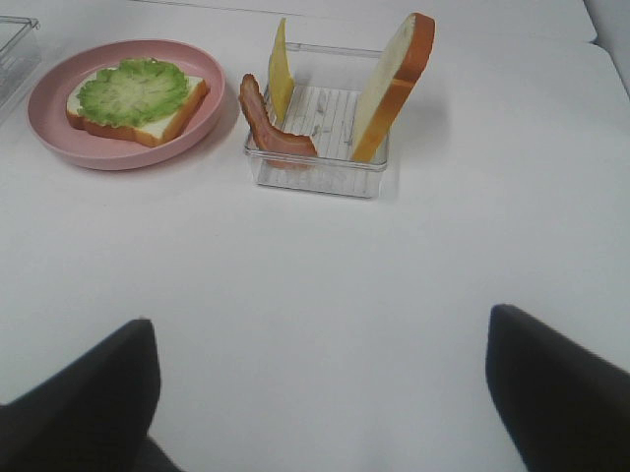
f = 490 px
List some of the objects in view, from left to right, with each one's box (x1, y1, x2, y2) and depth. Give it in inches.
1. pink plate: [28, 39, 225, 170], 21.0 in
2. bread slice: [66, 72, 209, 148], 19.5 in
3. bacon strip: [238, 74, 317, 168], 18.3 in
4. yellow cheese slice: [269, 18, 294, 123], 21.1 in
5. bread slice: [352, 13, 435, 162], 16.3 in

